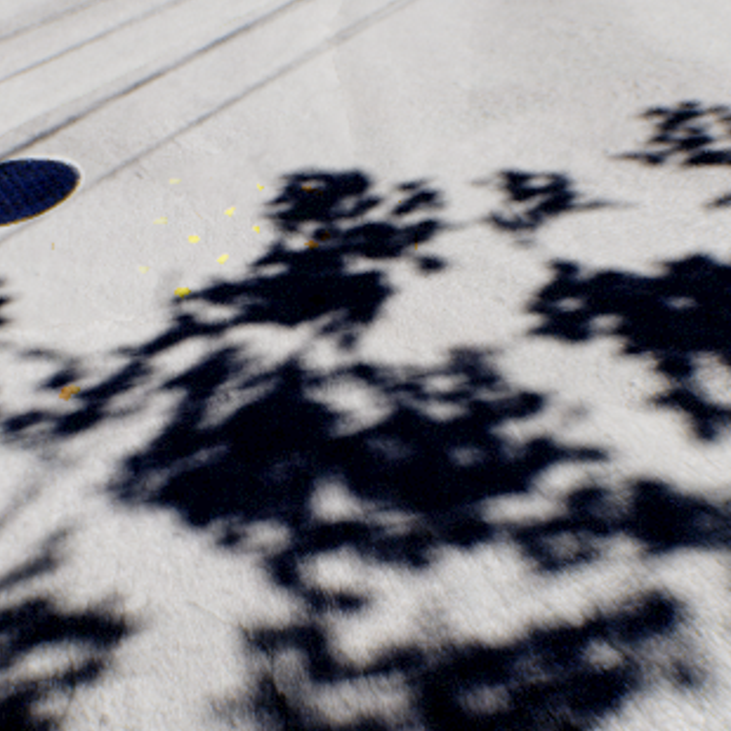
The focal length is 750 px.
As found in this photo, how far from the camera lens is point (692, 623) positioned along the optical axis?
297cm

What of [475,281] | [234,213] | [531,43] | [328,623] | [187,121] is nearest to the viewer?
[328,623]

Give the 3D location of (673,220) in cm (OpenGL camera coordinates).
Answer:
(190, 91, -497)

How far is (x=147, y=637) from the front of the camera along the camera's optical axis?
9.62 ft

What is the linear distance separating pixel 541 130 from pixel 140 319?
3442 mm

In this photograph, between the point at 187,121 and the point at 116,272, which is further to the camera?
the point at 187,121

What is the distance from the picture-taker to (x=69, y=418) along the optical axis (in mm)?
3855

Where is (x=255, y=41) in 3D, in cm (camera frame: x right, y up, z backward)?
(-118, 341, -788)

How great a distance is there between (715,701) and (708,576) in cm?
51

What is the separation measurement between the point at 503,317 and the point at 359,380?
0.94 meters

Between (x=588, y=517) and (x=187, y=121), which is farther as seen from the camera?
(x=187, y=121)

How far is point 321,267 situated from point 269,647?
8.35 ft

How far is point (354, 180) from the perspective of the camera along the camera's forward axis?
5.57 meters

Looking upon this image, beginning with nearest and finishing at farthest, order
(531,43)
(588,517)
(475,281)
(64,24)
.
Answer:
(588,517) < (475,281) < (531,43) < (64,24)

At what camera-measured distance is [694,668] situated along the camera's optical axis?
9.32 feet

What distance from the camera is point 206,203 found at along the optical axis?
5.45m

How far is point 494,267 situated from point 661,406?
1360 mm

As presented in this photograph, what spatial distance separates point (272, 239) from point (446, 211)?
1195mm

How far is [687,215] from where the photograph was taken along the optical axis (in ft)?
16.4

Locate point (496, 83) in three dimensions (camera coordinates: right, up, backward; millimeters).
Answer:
(1092, 2424, -6677)

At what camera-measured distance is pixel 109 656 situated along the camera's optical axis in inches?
113

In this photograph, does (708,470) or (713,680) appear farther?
(708,470)

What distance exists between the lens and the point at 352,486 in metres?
3.47
